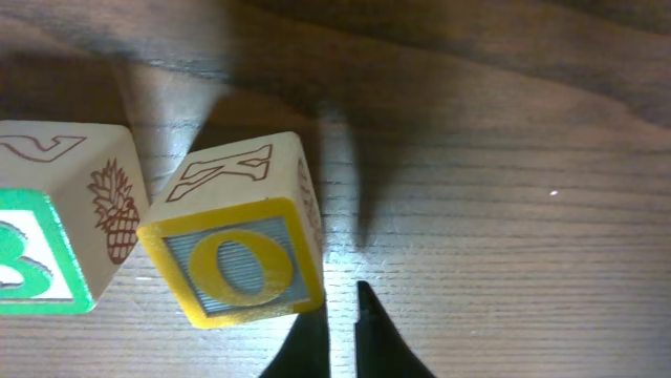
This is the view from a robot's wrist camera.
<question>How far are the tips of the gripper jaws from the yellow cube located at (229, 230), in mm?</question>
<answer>~47 mm</answer>
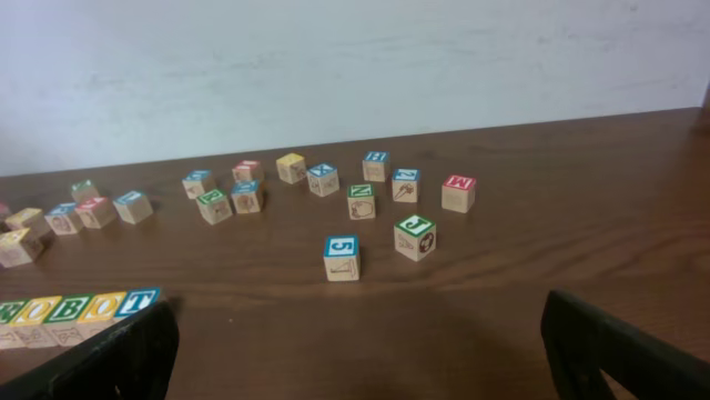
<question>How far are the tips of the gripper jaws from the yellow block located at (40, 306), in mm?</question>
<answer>~351 mm</answer>
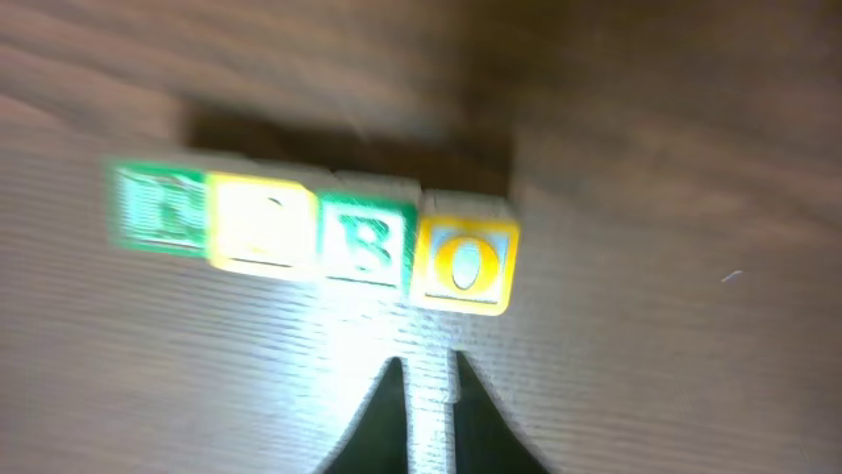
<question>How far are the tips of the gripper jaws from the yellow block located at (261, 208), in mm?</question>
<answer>~71 mm</answer>
